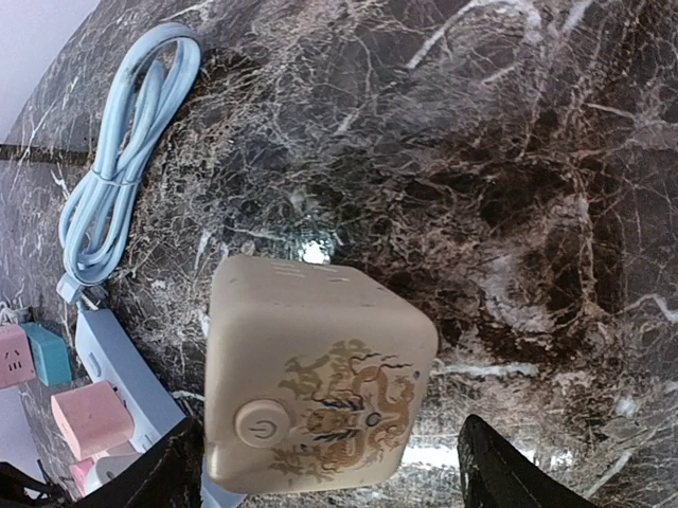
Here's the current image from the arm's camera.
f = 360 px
Q: With the gripper held still, toward which side of the image should the teal cube at (x=48, y=346) be moved to come in line with it?
A: Right.
Q: Is the pale-blue power strip at (x=107, y=351) outside the sphere of radius 0.08 m centered on the gripper fingertips? True or false?
A: True.
